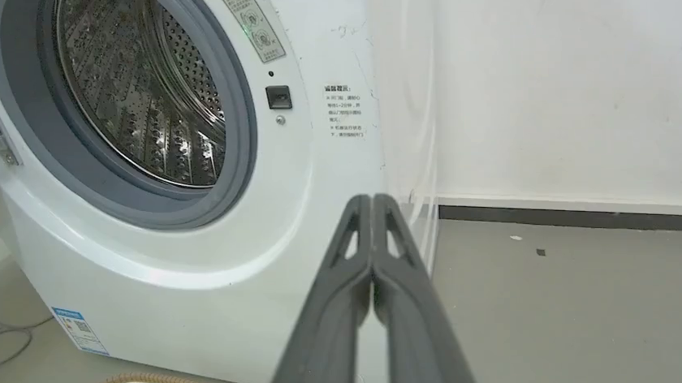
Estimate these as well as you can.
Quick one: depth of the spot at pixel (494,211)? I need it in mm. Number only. 908
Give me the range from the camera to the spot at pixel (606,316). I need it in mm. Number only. 663
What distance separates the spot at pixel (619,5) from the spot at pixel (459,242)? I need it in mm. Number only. 544
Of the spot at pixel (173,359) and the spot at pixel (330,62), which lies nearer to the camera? spot at pixel (330,62)
